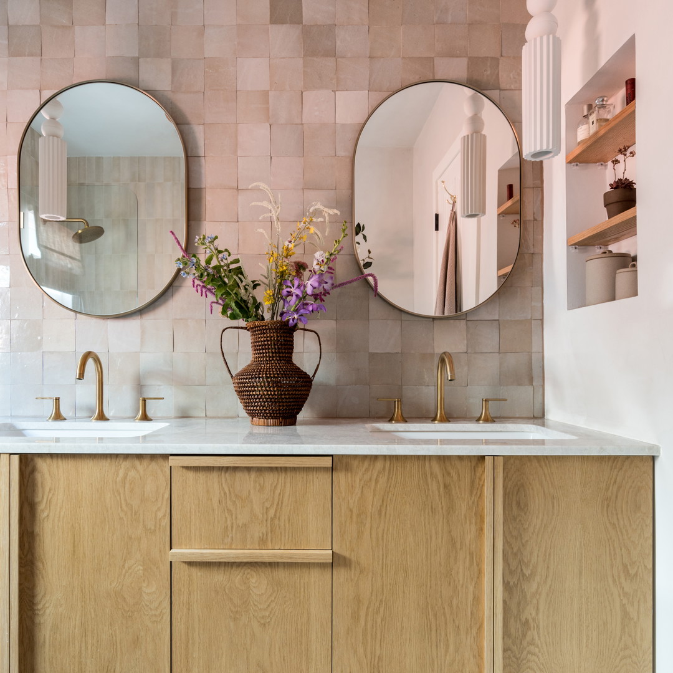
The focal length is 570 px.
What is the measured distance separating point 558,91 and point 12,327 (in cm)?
200

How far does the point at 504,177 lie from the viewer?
2.05m

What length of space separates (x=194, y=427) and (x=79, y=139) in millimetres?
1133

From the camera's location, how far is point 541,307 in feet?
6.84

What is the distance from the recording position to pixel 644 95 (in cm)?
143

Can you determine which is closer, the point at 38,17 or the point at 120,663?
the point at 120,663

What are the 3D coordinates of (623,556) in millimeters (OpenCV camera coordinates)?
(696, 533, 1391)

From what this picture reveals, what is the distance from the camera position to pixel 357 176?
2059mm

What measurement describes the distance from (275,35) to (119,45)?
0.57 metres

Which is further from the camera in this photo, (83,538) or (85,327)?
(85,327)

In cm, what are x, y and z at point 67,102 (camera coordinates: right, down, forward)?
(-97, -85, 207)

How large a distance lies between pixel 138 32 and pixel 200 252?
83cm

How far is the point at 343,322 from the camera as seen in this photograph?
207 cm

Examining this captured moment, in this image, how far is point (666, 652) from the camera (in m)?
1.34

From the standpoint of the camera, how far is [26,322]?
82.1 inches

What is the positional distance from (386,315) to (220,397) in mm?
669

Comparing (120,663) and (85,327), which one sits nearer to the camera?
(120,663)

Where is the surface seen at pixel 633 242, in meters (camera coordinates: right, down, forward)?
(0.91, -0.29, 1.75)

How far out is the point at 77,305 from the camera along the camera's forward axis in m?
2.06

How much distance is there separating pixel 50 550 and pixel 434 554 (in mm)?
973

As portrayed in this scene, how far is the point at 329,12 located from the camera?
2080mm
